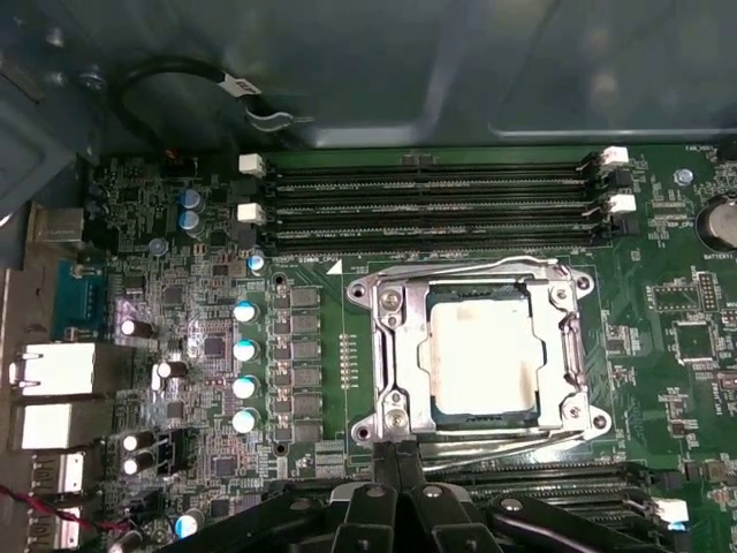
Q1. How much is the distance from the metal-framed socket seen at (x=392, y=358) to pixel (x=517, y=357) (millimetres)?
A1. approx. 49 mm

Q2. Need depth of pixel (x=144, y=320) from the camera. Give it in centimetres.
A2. approx. 18.4 cm

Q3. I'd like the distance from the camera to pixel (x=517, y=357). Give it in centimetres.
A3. approx. 17.9 cm

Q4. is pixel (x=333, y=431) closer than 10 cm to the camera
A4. nope

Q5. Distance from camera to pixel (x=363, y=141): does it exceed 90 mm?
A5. yep

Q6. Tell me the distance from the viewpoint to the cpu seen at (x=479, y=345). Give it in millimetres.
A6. approx. 179 mm

